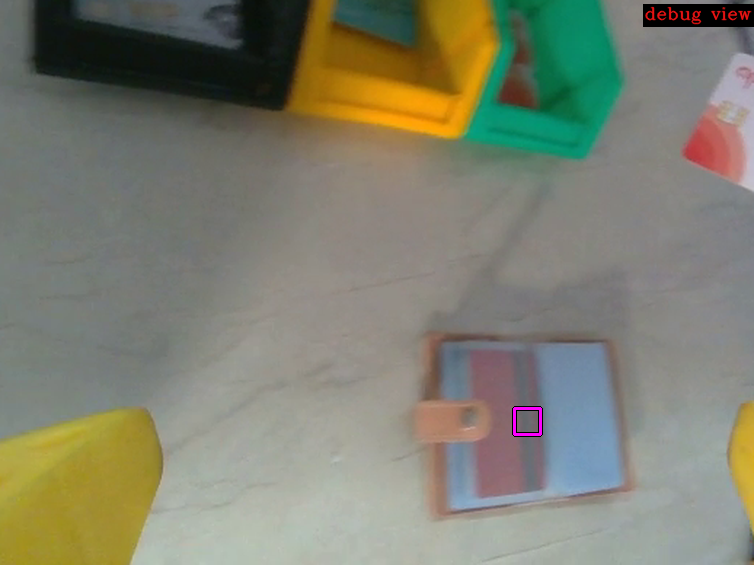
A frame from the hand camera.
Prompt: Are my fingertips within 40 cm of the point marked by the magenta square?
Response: Yep.

